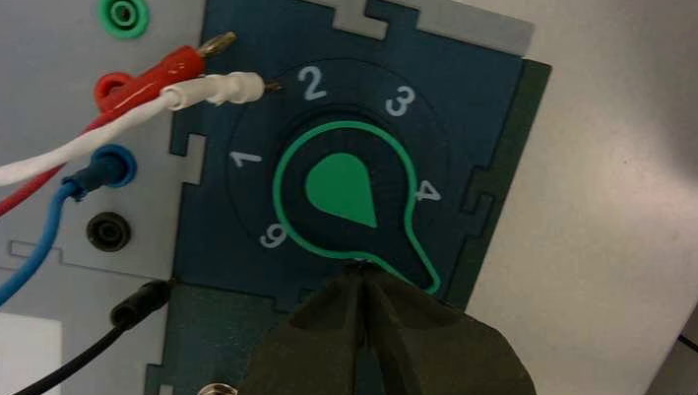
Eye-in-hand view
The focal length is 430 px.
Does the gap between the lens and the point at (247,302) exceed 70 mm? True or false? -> true
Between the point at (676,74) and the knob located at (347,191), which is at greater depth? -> the point at (676,74)
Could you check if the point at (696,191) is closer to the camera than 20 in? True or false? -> true
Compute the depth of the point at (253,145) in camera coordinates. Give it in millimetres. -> 136 mm
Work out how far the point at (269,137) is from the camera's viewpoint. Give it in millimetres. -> 136 mm
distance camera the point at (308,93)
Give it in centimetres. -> 13.3 cm
